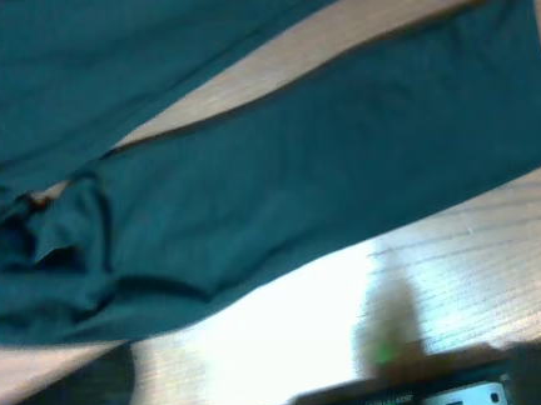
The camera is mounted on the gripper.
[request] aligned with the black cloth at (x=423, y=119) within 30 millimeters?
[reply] no
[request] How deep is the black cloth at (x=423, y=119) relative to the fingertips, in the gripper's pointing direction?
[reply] 0.238 meters
